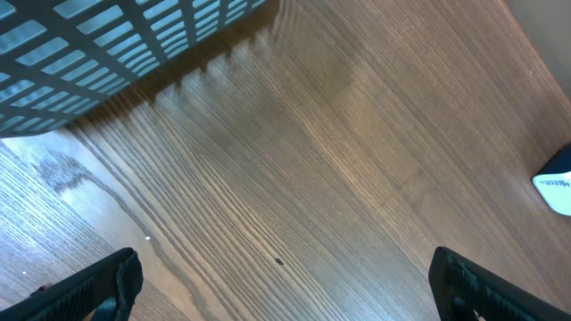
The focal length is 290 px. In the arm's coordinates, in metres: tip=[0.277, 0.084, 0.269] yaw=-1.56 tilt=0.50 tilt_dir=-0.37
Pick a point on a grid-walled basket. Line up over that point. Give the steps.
Grid-walled basket: pixel (82, 45)
Spot straight below the gripper: (241, 187)
Error right in the picture ≈ -0.108 m
Error up in the picture ≈ 0.106 m
Picture right, in the arm's axes = (cos(yaw), sin(yaw)) = (cos(-1.56), sin(-1.56)) = (0.011, -1.000)
Picture up, in the arm's axes = (-sin(yaw), cos(yaw)) = (1.000, 0.011)
Move = error right * picture right + error up * picture up = -0.108 * (0.011, -1.000) + 0.106 * (1.000, 0.011) = (0.105, 0.109) m
New position = tip + move = (0.277, 0.084) + (0.105, 0.109) = (0.382, 0.193) m
Distance to move = sqrt(0.105^2 + 0.109^2) = 0.151 m
Lined up before moving (within 0.02 m)? 0.151 >= 0.02, so no
